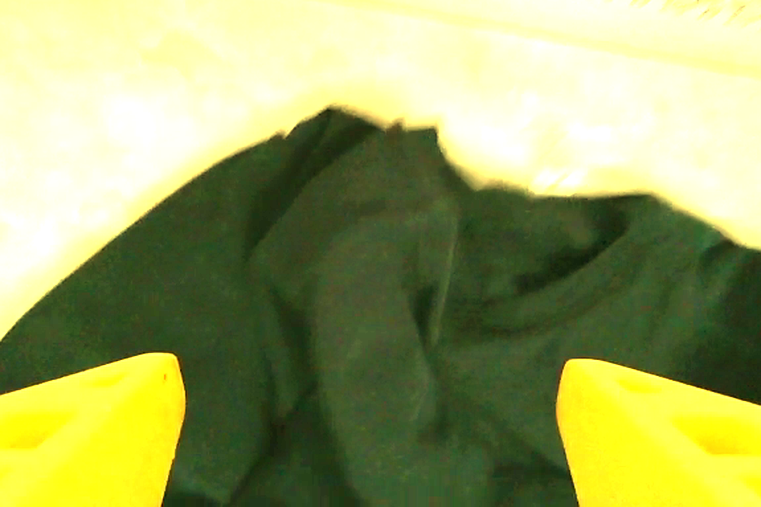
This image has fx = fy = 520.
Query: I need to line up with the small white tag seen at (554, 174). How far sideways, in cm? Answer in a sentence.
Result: To be in line with the small white tag seen at (554, 174), the fingertips should slide 12.1cm to the right.
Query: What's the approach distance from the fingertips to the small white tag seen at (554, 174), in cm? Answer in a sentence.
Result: For the fingertips to be even with the small white tag seen at (554, 174), the arm must advance 24.6cm.
